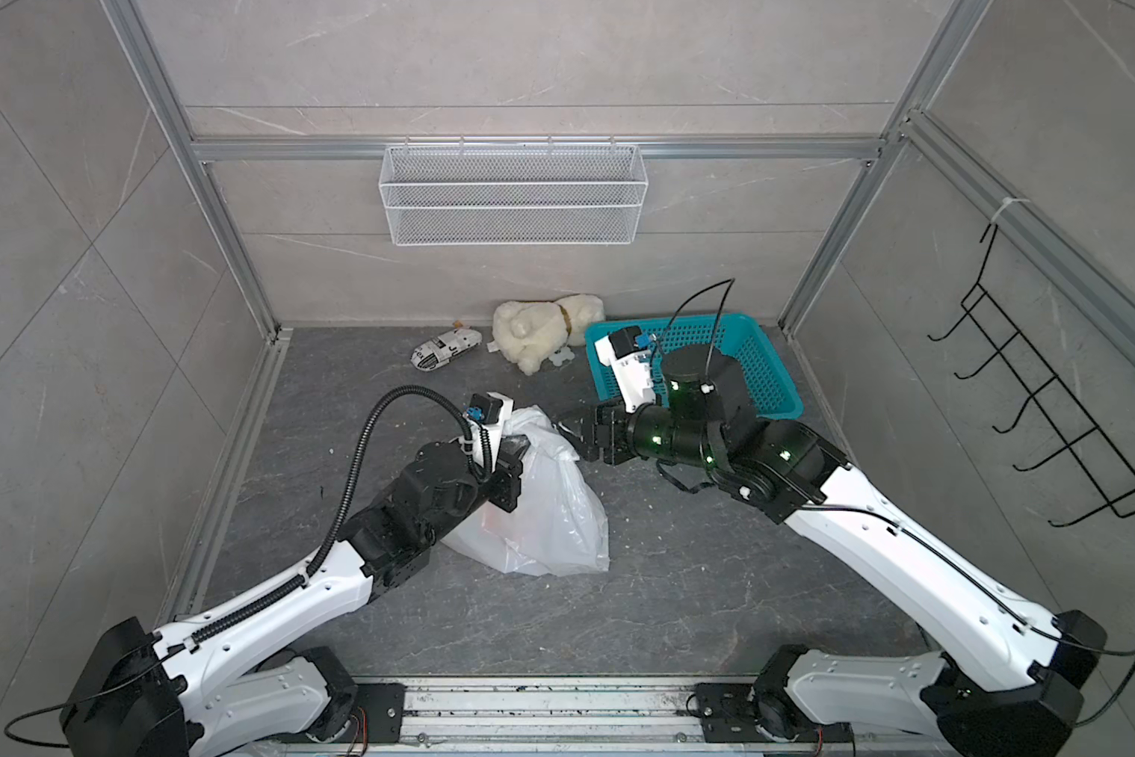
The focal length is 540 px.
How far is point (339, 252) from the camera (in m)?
1.121
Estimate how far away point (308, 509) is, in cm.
95.9
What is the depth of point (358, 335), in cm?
121.8
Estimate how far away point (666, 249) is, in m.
1.119
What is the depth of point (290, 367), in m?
1.168
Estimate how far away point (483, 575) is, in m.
0.874
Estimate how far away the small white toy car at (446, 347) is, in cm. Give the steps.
Opposite edges: (411, 364), (480, 330)
True span: about 16.5 cm
Apparent span = sqrt((480 - 411)^2 + (364 - 330)^2) = 77 px
Distance = focal length * true span / apparent span = 540 * 16.5 / 77 = 115.7 cm
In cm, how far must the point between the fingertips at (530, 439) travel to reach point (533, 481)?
6.5
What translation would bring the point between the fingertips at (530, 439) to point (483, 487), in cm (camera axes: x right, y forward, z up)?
-6.0, -9.7, -4.6
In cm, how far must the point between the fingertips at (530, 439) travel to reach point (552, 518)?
13.7
